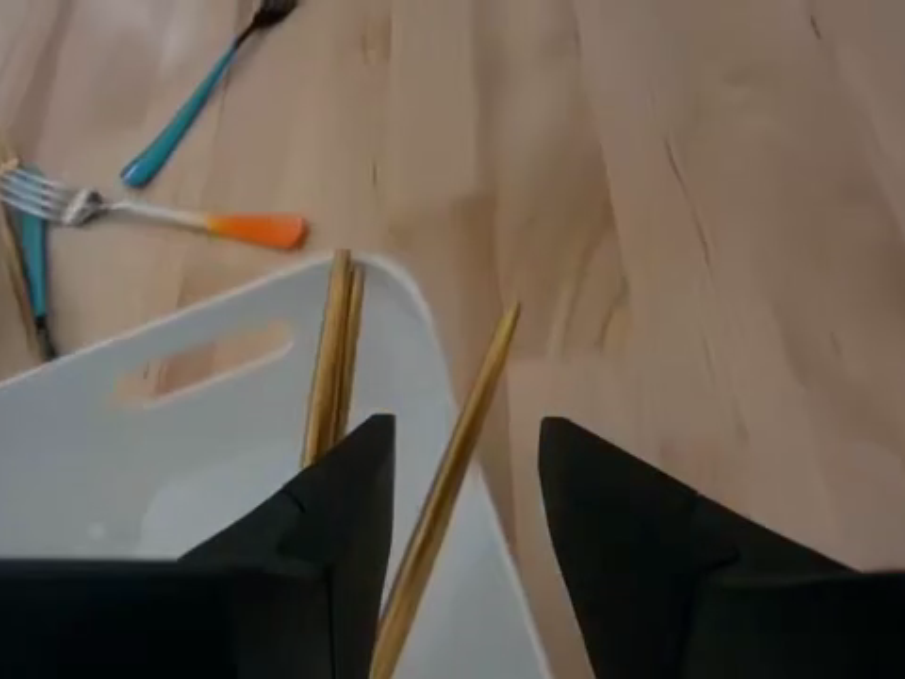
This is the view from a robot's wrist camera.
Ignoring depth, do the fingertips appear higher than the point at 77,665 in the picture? Yes
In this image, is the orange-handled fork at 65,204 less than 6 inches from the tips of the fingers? No
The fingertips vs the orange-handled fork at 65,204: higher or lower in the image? Lower
